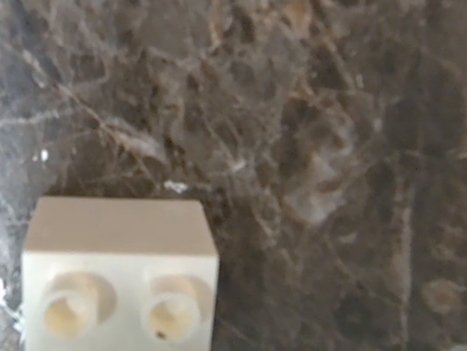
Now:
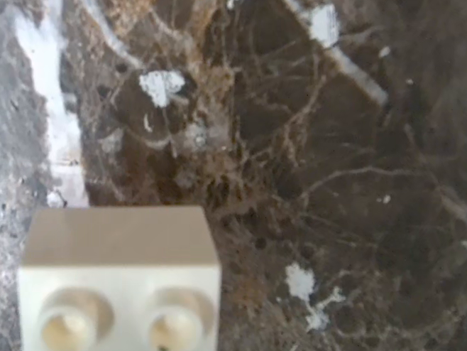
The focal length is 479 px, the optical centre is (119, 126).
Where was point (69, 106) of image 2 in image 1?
out of view
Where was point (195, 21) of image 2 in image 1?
out of view
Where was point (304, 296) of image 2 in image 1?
out of view
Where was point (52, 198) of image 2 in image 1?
out of view
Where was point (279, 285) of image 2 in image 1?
out of view
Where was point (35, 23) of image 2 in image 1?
out of view
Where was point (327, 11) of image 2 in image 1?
out of view
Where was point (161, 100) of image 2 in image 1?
out of view
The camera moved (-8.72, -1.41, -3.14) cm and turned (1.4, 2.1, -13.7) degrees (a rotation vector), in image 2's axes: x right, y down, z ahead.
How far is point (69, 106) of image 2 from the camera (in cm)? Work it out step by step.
Same point in image 1: out of view, so can't triangulate
Estimated depth ≈ 11.8 cm
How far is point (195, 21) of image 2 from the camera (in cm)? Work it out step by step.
Same point in image 1: out of view, so can't triangulate
Estimated depth ≈ 11.2 cm
